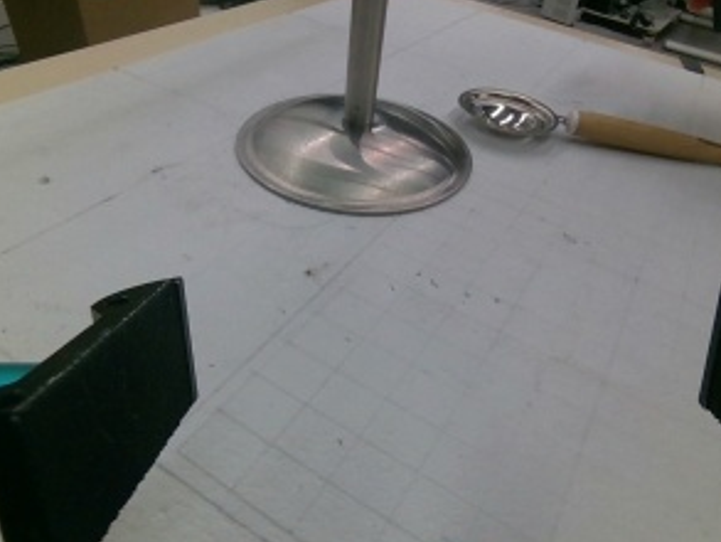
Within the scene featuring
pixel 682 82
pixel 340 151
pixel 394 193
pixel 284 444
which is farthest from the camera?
pixel 682 82

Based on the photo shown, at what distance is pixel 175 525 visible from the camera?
0.535 ft

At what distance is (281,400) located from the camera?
0.200 metres

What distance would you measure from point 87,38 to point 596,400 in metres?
1.733

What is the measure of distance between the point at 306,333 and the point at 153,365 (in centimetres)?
14.1

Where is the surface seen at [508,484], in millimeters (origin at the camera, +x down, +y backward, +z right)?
(74, -181, 51)

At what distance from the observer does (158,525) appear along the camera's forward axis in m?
0.163

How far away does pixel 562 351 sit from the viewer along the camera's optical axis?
0.753 ft

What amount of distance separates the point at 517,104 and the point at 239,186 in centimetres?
22.2

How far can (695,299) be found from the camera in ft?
0.863

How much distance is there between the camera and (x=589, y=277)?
0.269 m

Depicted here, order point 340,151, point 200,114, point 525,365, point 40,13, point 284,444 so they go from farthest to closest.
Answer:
point 40,13 > point 200,114 > point 340,151 > point 525,365 > point 284,444

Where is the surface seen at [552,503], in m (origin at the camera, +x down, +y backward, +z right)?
(0.079, -0.177, 0.065)

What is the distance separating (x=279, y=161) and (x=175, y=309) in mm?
238

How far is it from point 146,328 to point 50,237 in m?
0.208

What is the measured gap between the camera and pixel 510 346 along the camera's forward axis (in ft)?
0.753

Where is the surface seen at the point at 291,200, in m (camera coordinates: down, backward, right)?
(-0.038, -0.295, -0.037)

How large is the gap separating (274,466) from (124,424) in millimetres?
112

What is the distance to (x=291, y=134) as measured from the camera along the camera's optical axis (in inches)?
13.50

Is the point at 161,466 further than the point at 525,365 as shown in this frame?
No

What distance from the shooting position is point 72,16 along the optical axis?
1.511 metres

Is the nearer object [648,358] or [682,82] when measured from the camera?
[648,358]
